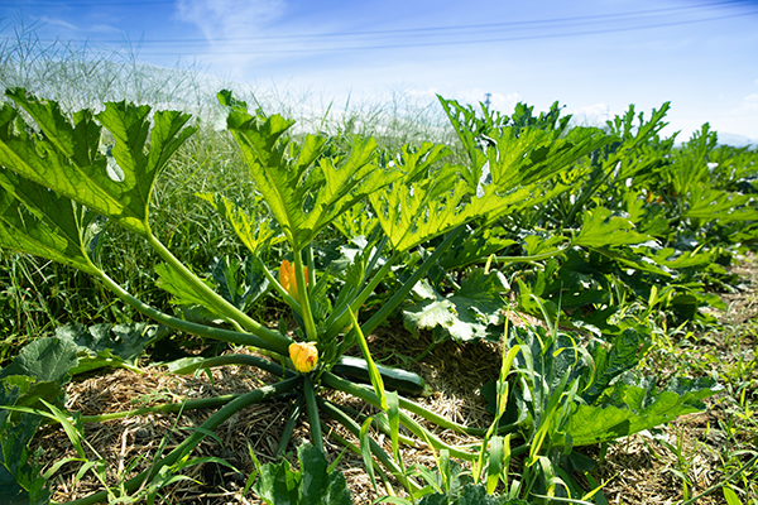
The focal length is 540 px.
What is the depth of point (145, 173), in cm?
73.9
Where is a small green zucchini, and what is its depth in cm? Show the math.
Position in the image: (387, 376)
Opposite edges: (335, 364), (432, 390)
Size in the image = √((432 - 335)² + (390 - 364)²) = 100 px
Actual size ≈ 18.5 cm
Distance from the camera = focal length · actual size / size in the image = 540 · 18.5 / 100 = 99.9 cm
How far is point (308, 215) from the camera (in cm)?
81.4
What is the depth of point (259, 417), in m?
0.943
